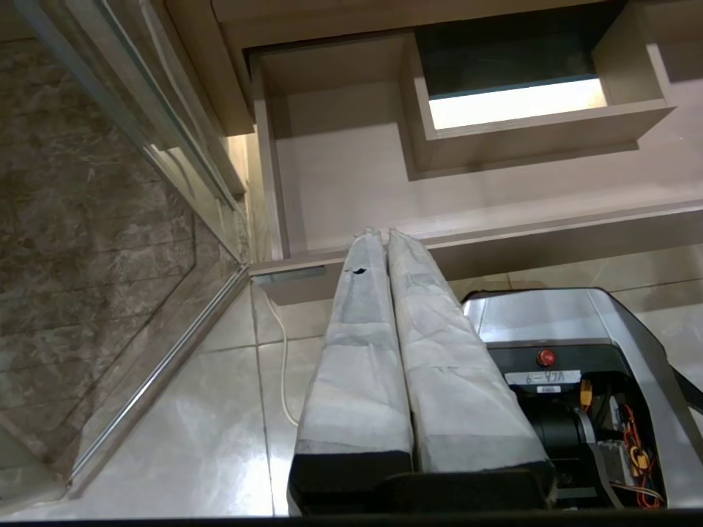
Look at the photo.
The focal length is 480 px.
pixel <182, 68> range from camera: 663 millimeters
pixel <121, 309> distance from viewpoint: 944 millimeters
depth reading for pixel <374, 163>: 807 millimeters
pixel <278, 150> range from camera: 807 millimeters
depth order pixel <127, 119> vs pixel <653, 182> - farther: pixel <653, 182>
depth reading for pixel <225, 100>: 812 millimeters
